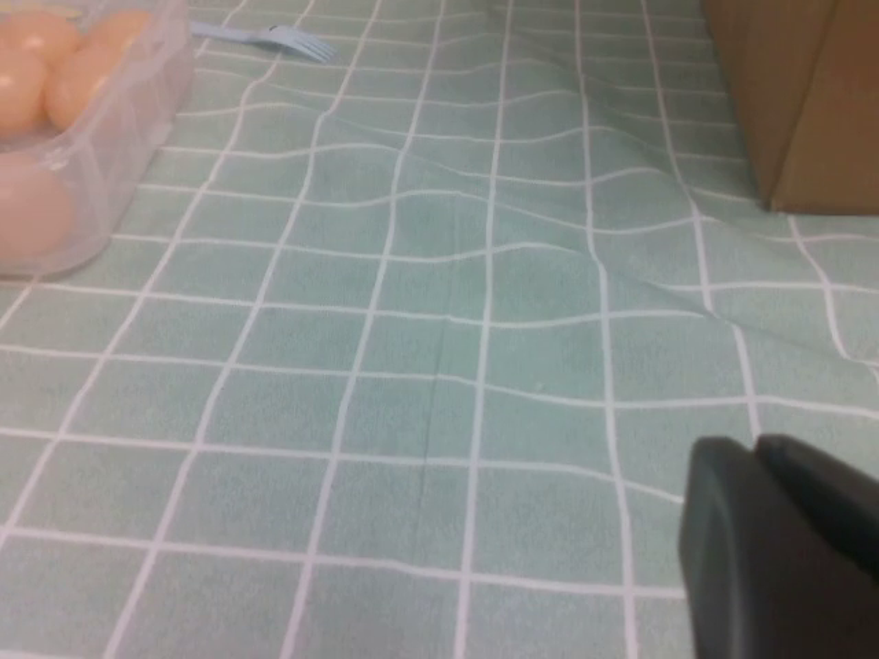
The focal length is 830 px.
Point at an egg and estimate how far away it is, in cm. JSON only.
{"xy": [22, 69], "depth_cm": 42.3}
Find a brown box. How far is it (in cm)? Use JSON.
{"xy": [798, 58], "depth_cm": 38.0}
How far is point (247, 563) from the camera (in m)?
0.254
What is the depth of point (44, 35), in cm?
45.2
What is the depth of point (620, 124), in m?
0.478
